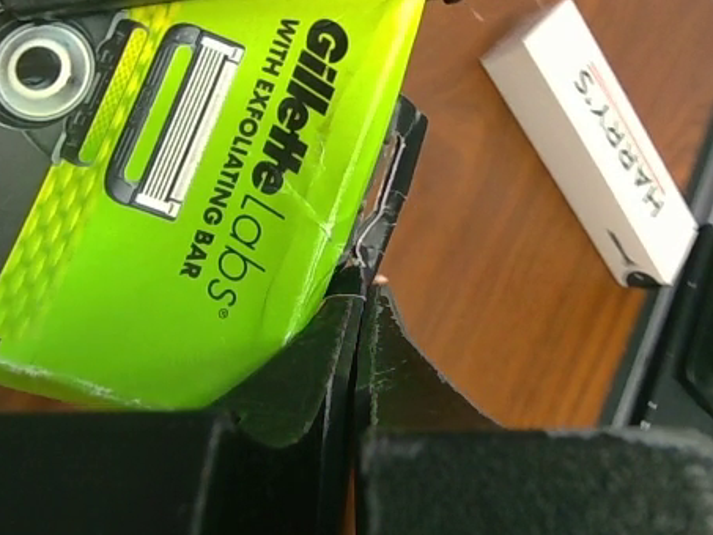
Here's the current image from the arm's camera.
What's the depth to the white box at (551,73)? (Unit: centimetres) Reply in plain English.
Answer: Looking through the camera, the white box at (551,73) is about 32.3 cm away.
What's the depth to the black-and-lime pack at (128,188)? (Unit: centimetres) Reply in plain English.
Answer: Looking through the camera, the black-and-lime pack at (128,188) is about 10.6 cm away.
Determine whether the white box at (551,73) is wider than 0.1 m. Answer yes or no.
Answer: No.
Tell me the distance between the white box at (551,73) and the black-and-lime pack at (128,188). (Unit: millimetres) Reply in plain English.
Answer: A string stretched from the white box at (551,73) to the black-and-lime pack at (128,188) would measure 260 mm.
